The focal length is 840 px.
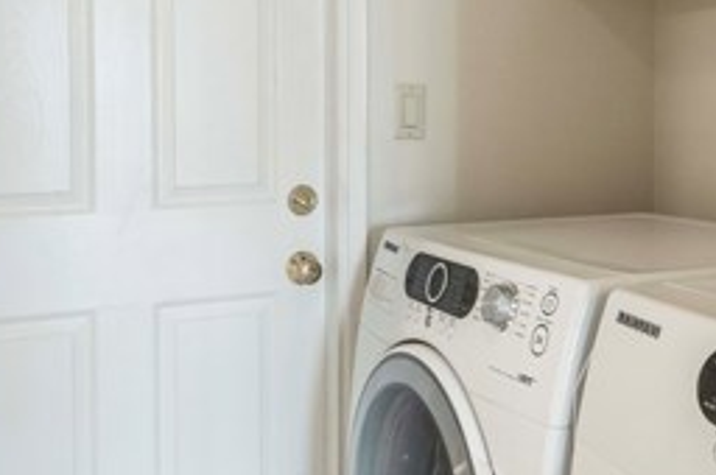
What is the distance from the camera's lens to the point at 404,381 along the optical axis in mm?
1382

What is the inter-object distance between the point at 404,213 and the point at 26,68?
31.4 inches

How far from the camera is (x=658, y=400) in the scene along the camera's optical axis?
0.89m

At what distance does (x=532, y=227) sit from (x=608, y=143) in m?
0.45

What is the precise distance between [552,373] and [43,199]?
1.06m

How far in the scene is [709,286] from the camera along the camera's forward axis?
1.02 m

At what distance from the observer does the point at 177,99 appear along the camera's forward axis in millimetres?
1712

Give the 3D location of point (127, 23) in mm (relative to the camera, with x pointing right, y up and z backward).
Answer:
(-446, 423, -1651)

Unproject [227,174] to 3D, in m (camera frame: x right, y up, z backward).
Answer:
(-0.26, 0.14, -1.77)

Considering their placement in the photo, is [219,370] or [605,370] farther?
[219,370]

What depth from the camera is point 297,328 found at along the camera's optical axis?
6.10ft

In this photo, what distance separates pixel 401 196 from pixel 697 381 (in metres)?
1.04

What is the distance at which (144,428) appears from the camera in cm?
179

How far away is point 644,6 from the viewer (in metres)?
1.97

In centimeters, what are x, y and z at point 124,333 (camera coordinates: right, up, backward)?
(-45, -18, -175)

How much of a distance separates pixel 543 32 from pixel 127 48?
93cm

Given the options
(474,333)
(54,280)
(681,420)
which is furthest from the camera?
(54,280)

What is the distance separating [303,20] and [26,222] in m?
0.66

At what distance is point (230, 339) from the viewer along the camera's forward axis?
182 cm

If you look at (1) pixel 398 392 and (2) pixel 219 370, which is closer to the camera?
(1) pixel 398 392

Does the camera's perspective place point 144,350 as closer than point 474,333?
No

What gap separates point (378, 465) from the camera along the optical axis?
1514 mm

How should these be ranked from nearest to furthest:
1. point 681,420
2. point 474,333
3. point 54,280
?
1. point 681,420
2. point 474,333
3. point 54,280
